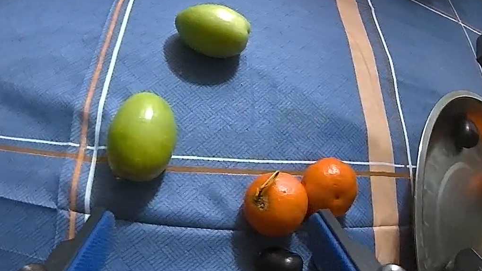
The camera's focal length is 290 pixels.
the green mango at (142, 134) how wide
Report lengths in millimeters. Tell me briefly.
Something like 37 millimetres.
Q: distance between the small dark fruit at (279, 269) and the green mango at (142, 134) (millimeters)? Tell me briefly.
About 102 millimetres, straight-line.
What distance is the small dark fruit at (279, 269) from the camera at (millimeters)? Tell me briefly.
About 140 millimetres.
